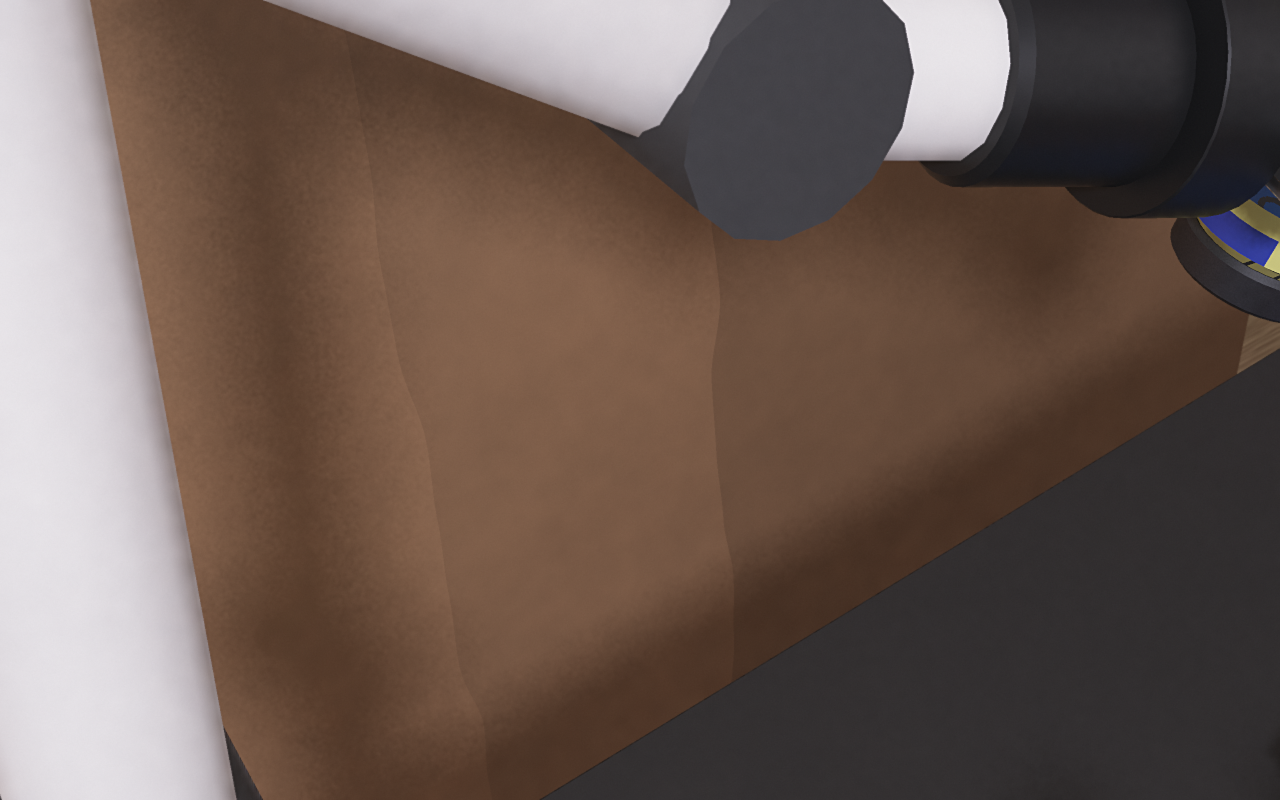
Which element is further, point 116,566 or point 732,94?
point 732,94

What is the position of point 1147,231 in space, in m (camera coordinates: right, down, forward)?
(0.345, -0.115, 1.160)

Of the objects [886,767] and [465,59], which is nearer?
[465,59]

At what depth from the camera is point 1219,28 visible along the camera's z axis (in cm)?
44.7

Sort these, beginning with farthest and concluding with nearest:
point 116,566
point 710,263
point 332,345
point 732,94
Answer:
point 710,263
point 332,345
point 732,94
point 116,566

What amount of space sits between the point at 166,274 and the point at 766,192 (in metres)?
0.387

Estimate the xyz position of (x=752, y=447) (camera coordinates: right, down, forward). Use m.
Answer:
(0.067, 0.028, 1.023)

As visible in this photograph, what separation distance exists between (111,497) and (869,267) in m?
0.721

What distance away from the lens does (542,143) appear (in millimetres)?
808

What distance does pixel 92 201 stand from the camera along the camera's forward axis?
29.7 centimetres

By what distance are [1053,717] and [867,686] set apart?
0.070 m

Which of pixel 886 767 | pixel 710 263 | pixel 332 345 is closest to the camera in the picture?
pixel 886 767

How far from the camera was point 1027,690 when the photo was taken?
65.0 cm

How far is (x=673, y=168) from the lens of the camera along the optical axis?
40.2 cm

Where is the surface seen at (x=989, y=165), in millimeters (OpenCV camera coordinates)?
(92, -62, 448)

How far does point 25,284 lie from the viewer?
29.3 cm

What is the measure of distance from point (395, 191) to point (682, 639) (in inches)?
16.50

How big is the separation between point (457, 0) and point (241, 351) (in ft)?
1.515

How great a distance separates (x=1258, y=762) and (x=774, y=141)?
0.345 metres

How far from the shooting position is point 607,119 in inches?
15.61

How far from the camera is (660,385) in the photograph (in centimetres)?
94.5

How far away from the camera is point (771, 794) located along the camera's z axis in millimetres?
622
